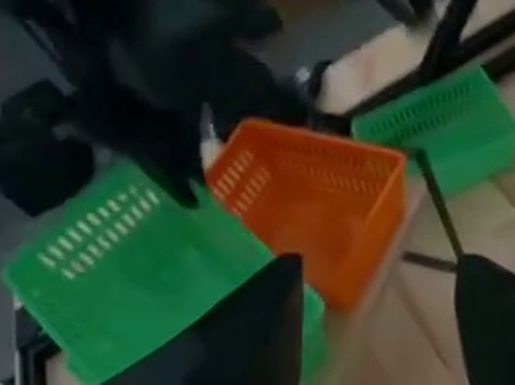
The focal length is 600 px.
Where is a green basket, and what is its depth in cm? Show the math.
Position in the image: (452, 121)
Edge pixels: (416, 91), (464, 187)
Span in the image = sqrt((464 - 416)^2 + (187 - 91)^2) = 107 px
True span ≈ 11.8 cm
Depth = focal length * true span / span in the image = 600 * 11.8 / 107 = 66.2 cm
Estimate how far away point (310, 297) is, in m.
0.35
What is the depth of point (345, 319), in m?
0.41
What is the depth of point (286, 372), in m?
0.09
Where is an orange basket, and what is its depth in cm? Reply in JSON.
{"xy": [314, 186], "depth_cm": 48.8}
